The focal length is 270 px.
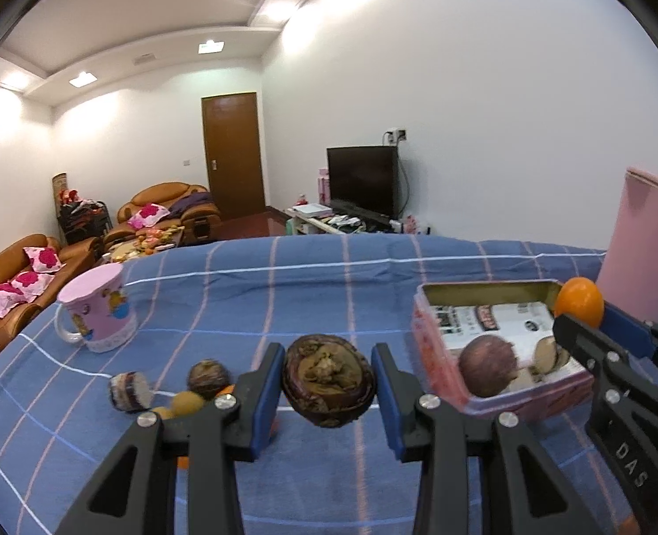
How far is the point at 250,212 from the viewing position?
4.28 m

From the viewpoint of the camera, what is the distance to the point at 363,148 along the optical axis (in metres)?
1.61

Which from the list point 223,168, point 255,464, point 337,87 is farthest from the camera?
point 223,168

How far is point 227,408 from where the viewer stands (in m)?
0.07

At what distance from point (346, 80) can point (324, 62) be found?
18.21 inches

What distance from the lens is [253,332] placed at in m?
0.27

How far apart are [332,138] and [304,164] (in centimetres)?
71.0

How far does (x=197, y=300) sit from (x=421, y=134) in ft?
4.89

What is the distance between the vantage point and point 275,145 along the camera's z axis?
11.683ft

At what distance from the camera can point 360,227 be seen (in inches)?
64.50

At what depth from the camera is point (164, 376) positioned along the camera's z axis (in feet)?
0.67

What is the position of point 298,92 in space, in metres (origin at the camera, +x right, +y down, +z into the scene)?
(-0.330, -1.972, 2.555)

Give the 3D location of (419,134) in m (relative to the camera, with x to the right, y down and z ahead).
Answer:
(0.520, -0.774, 1.366)

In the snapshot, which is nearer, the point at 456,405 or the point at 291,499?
the point at 291,499

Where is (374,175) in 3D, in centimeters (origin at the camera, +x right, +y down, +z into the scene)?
(28.1, -57.2, 160.0)

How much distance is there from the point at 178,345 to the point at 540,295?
42.5 centimetres

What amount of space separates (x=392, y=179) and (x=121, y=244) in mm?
2210

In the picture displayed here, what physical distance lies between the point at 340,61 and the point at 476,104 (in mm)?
1380

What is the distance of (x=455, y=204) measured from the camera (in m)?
1.28

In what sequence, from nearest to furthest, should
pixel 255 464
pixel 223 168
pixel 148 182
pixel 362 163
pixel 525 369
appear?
pixel 255 464, pixel 525 369, pixel 362 163, pixel 148 182, pixel 223 168

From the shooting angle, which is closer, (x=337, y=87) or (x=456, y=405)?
(x=456, y=405)

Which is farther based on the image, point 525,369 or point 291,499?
point 525,369

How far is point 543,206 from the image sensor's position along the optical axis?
2.763 feet
